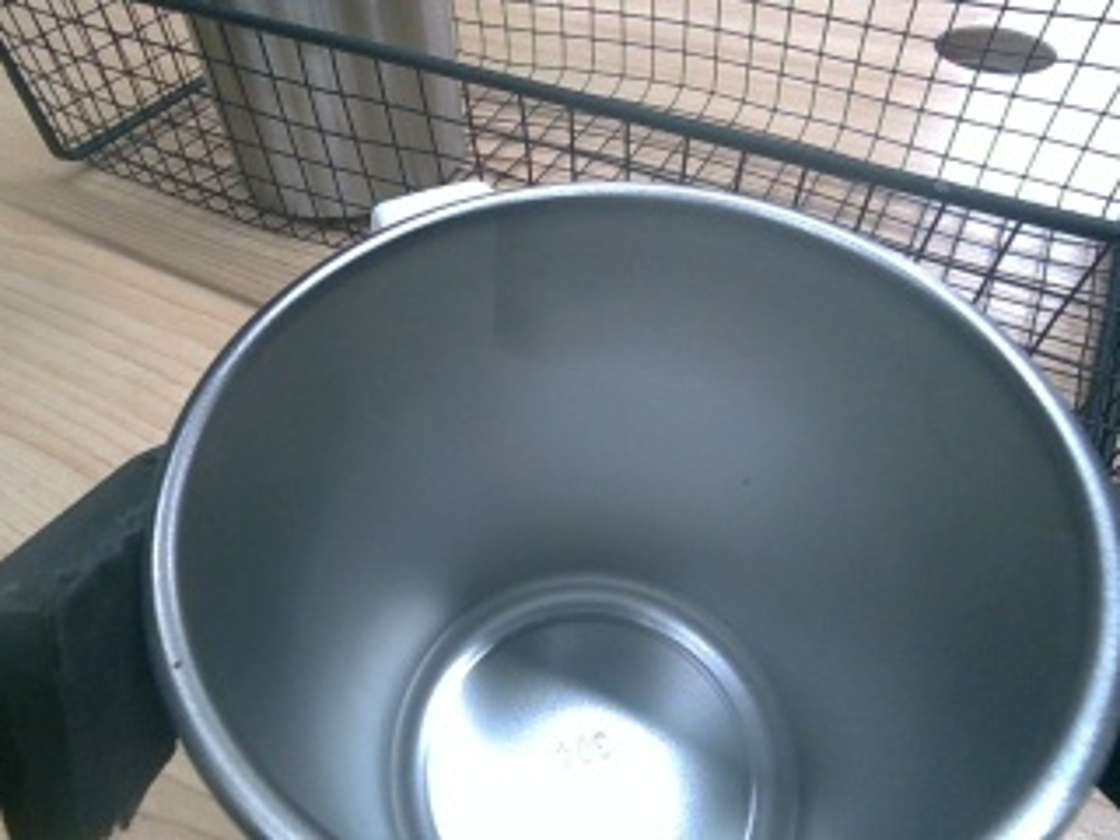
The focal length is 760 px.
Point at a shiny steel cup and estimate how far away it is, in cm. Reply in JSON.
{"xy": [642, 558], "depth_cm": 11.7}
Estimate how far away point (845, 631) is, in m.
0.093
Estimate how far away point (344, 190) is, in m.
0.265
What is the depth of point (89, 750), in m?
0.062
